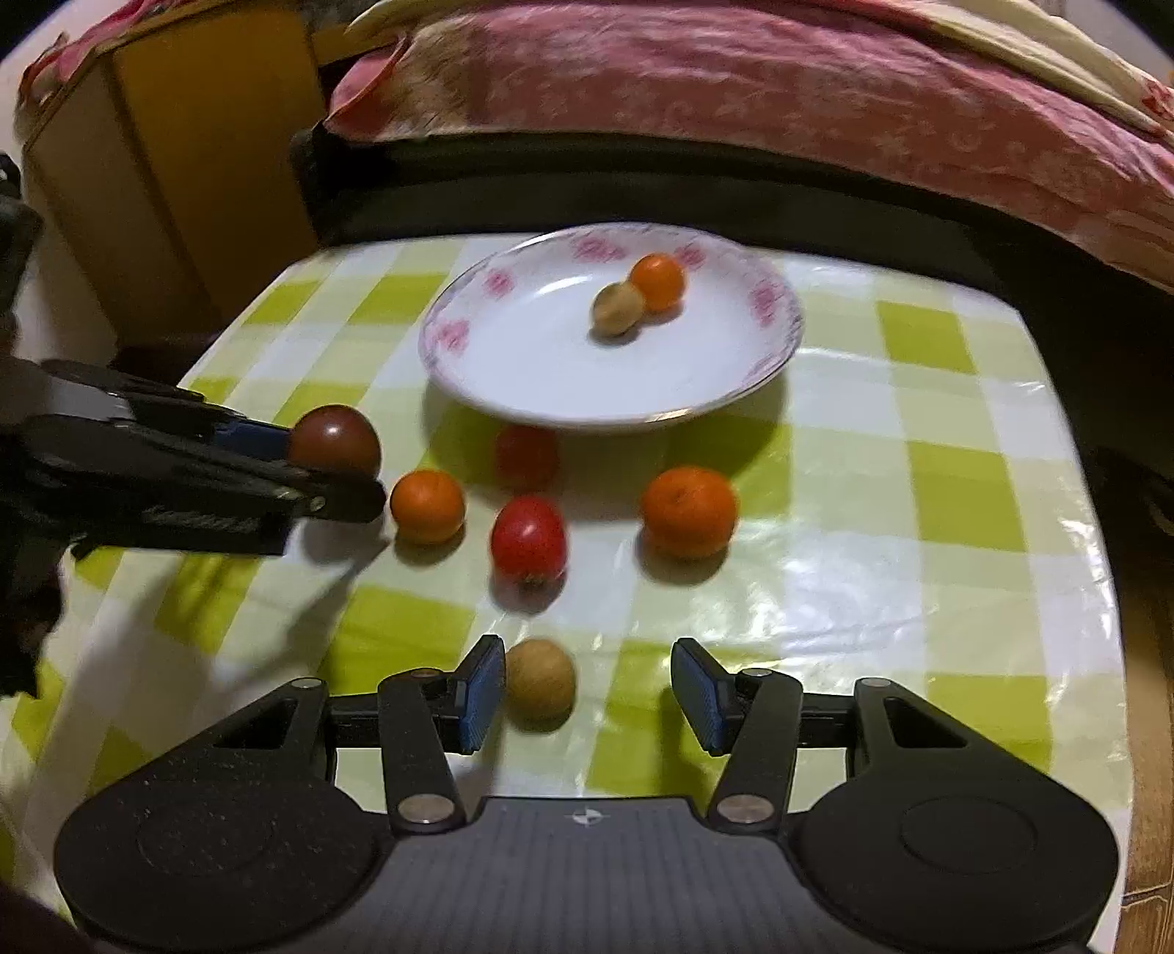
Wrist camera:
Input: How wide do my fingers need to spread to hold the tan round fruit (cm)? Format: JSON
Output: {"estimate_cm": 2.6}
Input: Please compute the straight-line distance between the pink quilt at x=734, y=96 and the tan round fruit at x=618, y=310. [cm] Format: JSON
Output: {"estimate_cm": 17.0}
